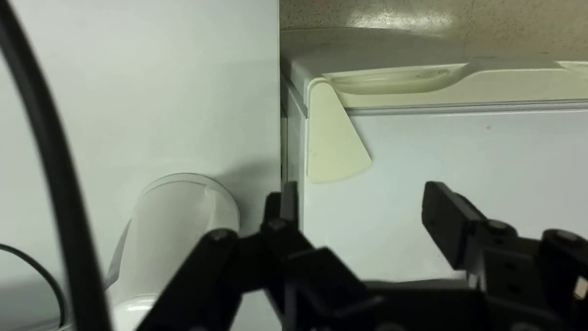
[INFO] range to the spot at <405, 312>: 3 inches
[INFO] lens-to-spot at <366, 119> distance: 15 inches
[INFO] extra depth of the spot at <436, 33> over the spot at <146, 279>: 33 inches
[INFO] camera range to the spot at <523, 48>: 48 inches
